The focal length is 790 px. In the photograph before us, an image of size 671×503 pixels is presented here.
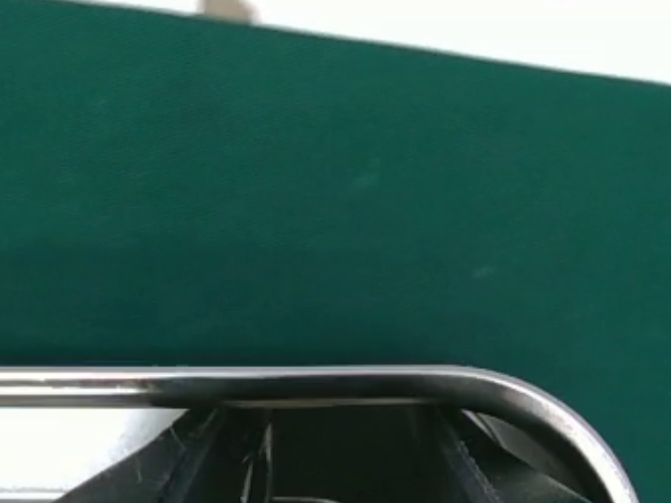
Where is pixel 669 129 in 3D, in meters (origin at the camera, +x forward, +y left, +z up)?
(0.153, -0.064, 0.023)

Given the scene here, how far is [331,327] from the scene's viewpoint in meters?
0.151

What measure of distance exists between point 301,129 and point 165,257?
3.6 centimetres

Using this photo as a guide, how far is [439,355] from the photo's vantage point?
0.151m

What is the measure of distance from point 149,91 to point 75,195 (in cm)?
2.4

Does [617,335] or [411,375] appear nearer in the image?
[411,375]

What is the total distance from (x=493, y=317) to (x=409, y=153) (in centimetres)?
3.5

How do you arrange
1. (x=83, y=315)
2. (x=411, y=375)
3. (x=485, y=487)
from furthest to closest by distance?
(x=83, y=315), (x=411, y=375), (x=485, y=487)

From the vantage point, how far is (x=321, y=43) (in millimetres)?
153

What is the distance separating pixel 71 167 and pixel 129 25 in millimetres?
29

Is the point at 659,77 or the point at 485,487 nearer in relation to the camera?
the point at 485,487

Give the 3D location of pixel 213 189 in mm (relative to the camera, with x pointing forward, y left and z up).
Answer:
(151, 23, 12)

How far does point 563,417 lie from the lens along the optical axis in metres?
0.122

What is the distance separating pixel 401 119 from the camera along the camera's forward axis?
15.2cm

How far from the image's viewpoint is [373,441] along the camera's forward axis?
149 millimetres

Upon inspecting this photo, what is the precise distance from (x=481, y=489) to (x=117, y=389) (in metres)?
0.063

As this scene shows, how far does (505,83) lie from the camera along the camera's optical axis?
153 mm

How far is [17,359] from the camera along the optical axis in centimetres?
15.0

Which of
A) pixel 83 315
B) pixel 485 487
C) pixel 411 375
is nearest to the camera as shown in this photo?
pixel 485 487

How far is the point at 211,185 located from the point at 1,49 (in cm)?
4.8

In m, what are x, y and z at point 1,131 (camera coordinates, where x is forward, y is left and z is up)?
(0.152, 0.064, 0.023)

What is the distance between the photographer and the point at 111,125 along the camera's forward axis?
0.152 metres

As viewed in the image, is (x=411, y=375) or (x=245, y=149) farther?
(x=245, y=149)
